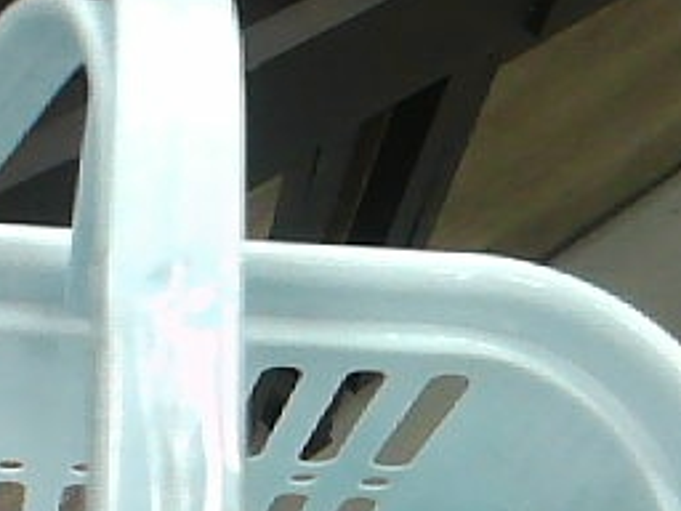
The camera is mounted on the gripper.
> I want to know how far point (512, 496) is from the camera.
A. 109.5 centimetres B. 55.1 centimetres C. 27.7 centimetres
C
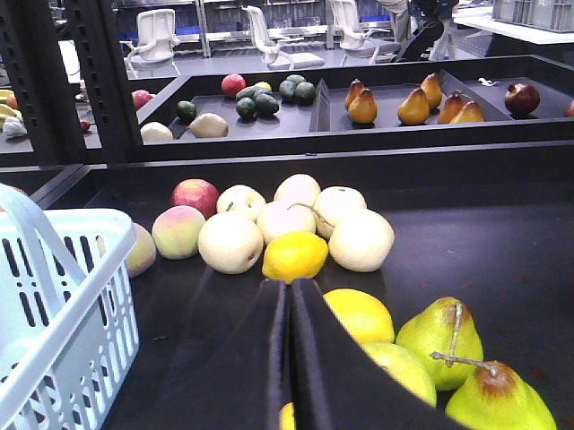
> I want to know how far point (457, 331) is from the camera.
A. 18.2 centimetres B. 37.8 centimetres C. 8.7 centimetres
B
